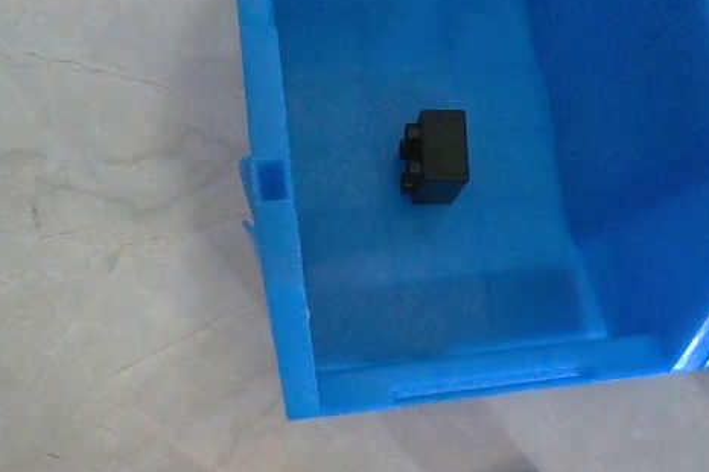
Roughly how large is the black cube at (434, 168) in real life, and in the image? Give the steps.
True size ≈ 4.1 cm
Edge pixels: (434, 110), (434, 204)
Size in pixels = 204 - 110 = 94 px
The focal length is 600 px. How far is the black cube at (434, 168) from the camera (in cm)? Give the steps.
Depth = focal length × true size / size in pixels = 600 × 4.1 / 94 = 26.2 cm
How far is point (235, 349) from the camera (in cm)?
26.7
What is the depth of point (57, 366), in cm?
26.2
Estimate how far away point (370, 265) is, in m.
0.274
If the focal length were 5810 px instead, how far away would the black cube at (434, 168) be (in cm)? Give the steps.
Depth = focal length × true size / size in pixels = 5810 × 4.1 / 94 = 253.4 cm
